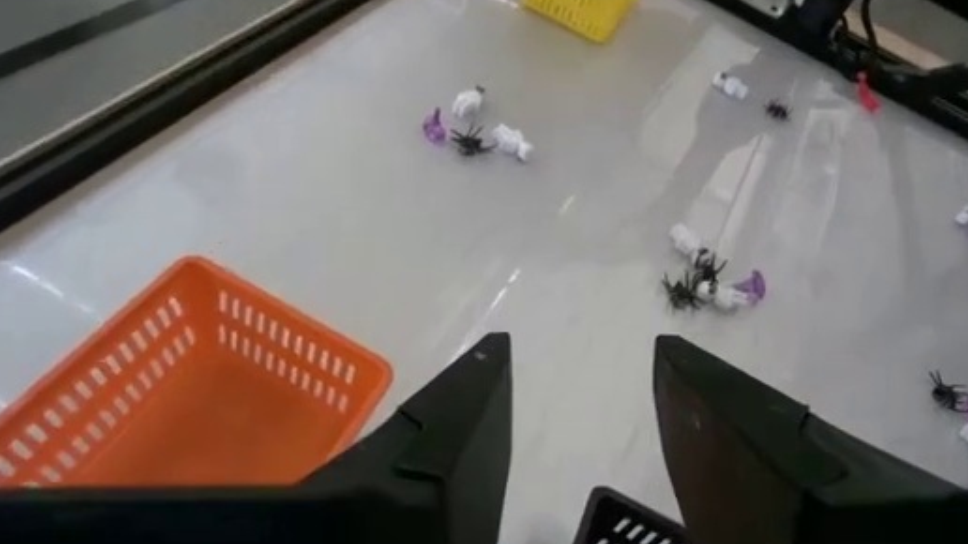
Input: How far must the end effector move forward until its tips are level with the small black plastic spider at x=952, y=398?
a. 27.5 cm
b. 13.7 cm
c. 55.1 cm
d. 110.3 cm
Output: a
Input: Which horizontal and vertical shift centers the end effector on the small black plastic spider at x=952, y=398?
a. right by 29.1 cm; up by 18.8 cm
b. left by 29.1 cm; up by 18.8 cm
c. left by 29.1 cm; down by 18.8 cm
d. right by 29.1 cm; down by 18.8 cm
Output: d
